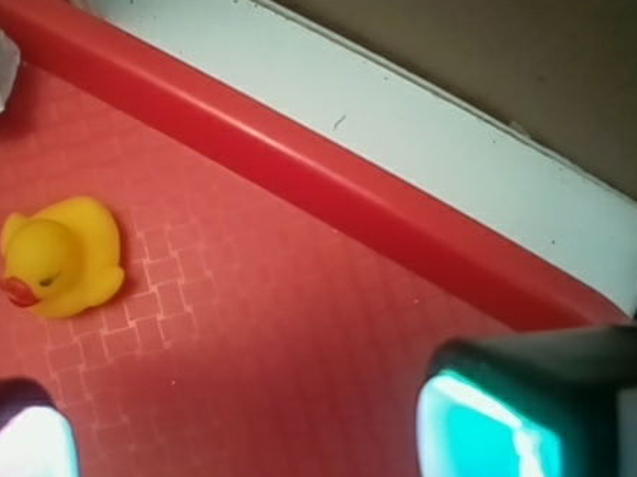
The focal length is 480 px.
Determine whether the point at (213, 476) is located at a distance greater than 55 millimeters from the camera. yes
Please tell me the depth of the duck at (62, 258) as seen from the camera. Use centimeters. 10.6 centimeters
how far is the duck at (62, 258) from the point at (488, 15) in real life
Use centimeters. 12.8 centimeters
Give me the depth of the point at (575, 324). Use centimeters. 13.5 centimeters
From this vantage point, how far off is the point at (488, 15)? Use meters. 0.133 meters
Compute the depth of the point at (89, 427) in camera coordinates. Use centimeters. 12.1 centimeters
